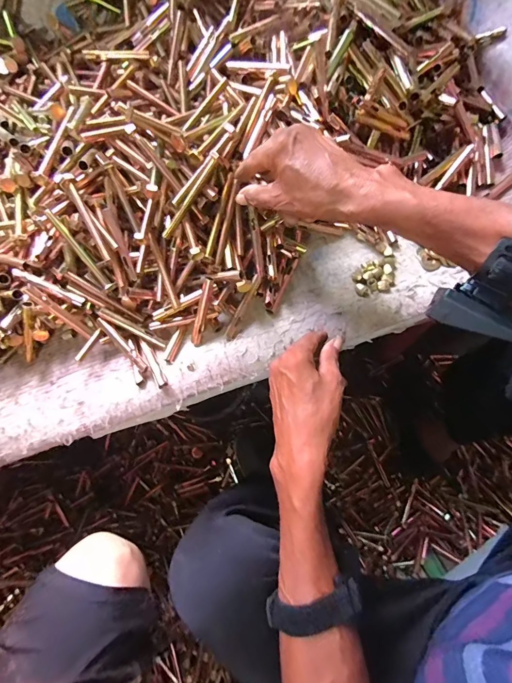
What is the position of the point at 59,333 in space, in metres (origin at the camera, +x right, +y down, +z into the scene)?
(-0.256, -0.011, 0.447)

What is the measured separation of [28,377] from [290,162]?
15.71 inches

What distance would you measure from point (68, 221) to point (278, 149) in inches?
9.85

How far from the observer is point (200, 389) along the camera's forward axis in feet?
1.345

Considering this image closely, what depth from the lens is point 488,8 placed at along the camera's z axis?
479 millimetres

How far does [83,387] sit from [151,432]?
0.413 meters

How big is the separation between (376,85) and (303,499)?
47.6 centimetres

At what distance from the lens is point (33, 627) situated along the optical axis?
38.2 centimetres

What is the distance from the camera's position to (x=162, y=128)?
371mm

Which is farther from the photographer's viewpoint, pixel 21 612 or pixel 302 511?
pixel 21 612

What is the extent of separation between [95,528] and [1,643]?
0.364 m

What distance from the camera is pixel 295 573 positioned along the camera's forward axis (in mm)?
289

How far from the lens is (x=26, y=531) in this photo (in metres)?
0.709

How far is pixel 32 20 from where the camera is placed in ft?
1.768

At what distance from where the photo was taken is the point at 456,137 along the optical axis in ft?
1.586

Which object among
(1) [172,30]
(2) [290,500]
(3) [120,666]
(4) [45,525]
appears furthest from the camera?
(4) [45,525]

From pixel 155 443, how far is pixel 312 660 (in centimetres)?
59.3

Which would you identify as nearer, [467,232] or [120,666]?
[467,232]

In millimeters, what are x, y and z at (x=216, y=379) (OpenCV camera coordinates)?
(-47, 45, 410)

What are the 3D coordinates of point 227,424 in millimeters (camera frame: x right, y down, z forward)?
(-67, 196, 815)

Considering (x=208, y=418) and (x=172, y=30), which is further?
(x=208, y=418)

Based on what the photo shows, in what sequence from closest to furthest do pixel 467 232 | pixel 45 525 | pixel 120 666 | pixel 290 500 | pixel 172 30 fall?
pixel 467 232
pixel 290 500
pixel 120 666
pixel 172 30
pixel 45 525

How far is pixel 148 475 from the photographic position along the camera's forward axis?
79.1 cm
